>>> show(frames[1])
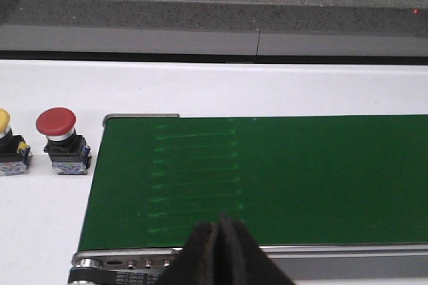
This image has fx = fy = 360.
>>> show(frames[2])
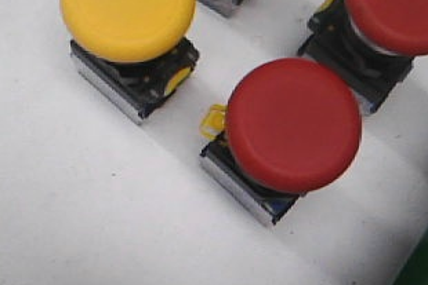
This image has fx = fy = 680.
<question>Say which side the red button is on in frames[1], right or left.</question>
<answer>left</answer>
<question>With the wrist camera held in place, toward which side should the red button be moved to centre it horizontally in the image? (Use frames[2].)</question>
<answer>left</answer>
